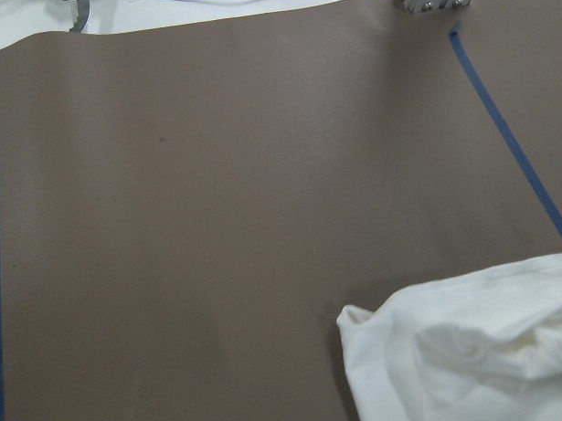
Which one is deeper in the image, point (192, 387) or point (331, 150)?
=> Point (331, 150) lies farther out.
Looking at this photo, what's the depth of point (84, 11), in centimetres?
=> Looks like 49.6 centimeters.
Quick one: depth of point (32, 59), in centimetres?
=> That's 34.7 centimeters.
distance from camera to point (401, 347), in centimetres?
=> I'd estimate 27.1 centimeters.
